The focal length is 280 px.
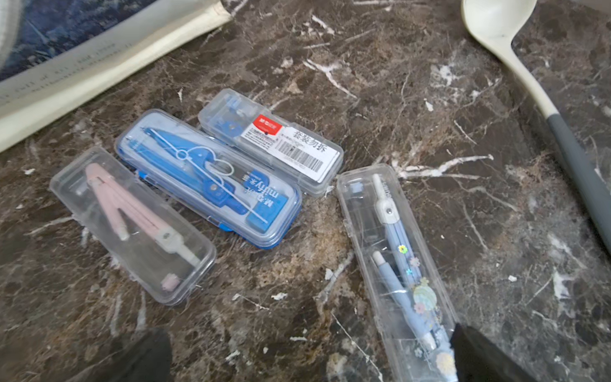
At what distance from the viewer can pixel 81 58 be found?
23.5cm

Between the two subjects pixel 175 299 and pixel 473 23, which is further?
pixel 473 23

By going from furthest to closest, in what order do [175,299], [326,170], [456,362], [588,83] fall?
[588,83] > [326,170] > [175,299] > [456,362]

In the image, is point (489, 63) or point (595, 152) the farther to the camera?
point (489, 63)

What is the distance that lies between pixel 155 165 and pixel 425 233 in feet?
0.688

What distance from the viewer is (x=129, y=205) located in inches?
8.25

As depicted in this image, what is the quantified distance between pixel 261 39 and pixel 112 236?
232 mm

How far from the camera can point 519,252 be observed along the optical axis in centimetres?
19.6

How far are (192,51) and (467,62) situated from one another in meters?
0.290

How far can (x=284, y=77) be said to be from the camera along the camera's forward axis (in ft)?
0.919

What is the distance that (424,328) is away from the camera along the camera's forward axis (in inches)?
6.41

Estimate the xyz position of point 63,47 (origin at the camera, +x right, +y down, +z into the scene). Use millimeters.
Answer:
(-184, -103, 214)

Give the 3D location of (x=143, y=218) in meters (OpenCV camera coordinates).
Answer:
(-0.116, 0.018, 0.205)

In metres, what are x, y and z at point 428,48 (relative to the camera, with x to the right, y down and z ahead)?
(0.131, -0.142, 0.292)

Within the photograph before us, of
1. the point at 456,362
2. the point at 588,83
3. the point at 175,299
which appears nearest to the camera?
the point at 456,362

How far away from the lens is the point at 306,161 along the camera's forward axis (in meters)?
0.213

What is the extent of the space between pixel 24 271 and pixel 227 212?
0.481 ft

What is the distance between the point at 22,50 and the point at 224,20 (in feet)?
0.596

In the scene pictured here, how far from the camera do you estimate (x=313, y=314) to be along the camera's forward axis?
0.602 feet

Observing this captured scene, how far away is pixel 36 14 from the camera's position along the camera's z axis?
0.188 meters

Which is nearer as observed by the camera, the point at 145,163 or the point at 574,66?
the point at 145,163

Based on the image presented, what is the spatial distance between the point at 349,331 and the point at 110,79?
0.297 m

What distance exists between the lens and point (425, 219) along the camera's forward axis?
209mm
